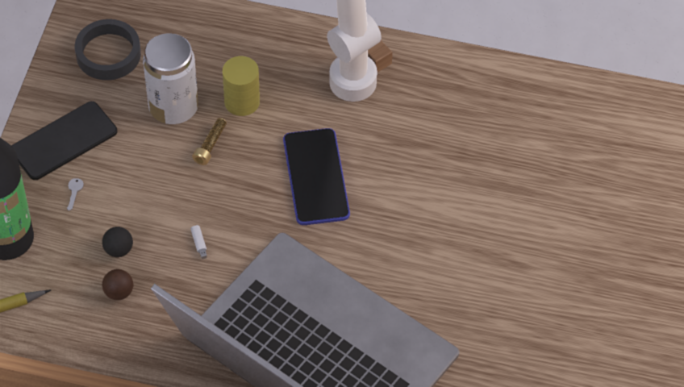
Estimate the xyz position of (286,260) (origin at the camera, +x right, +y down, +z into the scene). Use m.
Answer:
(-0.076, 0.092, 2.811)

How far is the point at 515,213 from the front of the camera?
2872 mm

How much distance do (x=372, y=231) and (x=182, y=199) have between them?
0.895ft

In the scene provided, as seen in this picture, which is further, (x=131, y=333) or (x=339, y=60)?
(x=339, y=60)

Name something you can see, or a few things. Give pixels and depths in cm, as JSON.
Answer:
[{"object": "ball", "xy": [117, 242], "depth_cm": 279.3}, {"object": "laptop", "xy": [310, 327], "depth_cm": 275.1}]

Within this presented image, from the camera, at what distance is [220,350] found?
2.633 m

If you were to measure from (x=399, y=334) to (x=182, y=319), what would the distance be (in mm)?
311

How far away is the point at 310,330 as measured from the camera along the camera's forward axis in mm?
2750

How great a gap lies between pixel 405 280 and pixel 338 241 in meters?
0.112

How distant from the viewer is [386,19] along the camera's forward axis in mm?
4007

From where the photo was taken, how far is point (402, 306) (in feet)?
9.140

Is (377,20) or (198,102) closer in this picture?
(198,102)

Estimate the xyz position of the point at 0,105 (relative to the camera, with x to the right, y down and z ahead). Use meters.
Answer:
(-0.651, -0.168, 3.883)

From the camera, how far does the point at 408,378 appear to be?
2.711 meters

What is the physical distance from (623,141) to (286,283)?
0.543 meters

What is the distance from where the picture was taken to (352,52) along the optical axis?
9.433 feet

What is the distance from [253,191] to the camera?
288.8 cm

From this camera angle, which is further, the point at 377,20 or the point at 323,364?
the point at 377,20
